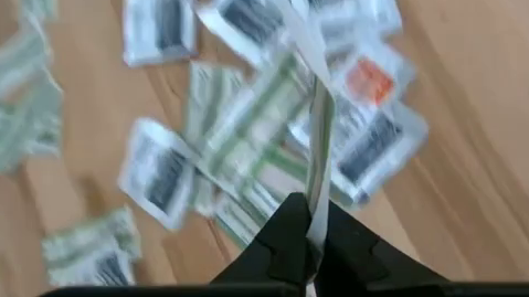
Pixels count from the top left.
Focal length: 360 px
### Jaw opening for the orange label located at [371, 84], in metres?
About 0.021 metres, judging by the image.

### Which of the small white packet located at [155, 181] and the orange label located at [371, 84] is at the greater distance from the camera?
It would be the small white packet.

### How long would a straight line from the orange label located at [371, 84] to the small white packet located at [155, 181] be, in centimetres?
Estimated: 13.6 centimetres.

